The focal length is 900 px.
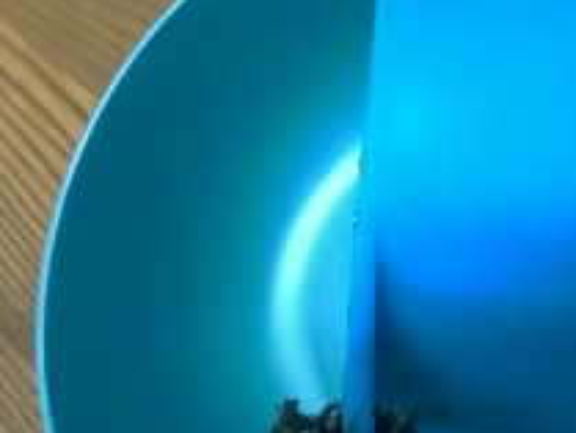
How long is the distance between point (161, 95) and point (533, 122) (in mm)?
131

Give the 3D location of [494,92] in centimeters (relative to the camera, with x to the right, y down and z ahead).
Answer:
(2.2, -1.3, 9.3)

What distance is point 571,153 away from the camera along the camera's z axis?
3.65 inches

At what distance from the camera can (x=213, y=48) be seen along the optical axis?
211 mm

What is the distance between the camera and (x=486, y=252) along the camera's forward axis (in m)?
0.094

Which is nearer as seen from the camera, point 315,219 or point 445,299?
point 445,299

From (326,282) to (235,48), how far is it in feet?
0.227

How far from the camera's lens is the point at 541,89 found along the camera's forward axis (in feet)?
0.306

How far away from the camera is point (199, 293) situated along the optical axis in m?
0.232

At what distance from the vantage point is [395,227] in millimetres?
93

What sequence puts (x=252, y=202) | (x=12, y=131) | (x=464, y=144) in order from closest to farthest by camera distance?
1. (x=464, y=144)
2. (x=252, y=202)
3. (x=12, y=131)

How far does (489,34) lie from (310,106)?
0.142 meters

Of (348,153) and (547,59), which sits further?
(348,153)

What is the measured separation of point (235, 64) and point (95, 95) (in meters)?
0.129

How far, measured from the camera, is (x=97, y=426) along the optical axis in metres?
0.198

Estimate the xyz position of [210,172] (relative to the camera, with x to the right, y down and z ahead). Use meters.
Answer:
(-0.019, -0.011, 0.229)

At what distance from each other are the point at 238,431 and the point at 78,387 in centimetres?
4.7

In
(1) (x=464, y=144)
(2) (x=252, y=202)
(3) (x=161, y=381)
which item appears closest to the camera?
(1) (x=464, y=144)

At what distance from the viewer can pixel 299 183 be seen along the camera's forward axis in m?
0.242

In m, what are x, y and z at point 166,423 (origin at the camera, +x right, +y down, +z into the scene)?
(-0.027, 0.047, 0.214)

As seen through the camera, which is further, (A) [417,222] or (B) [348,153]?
(B) [348,153]

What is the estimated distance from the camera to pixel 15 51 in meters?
0.353
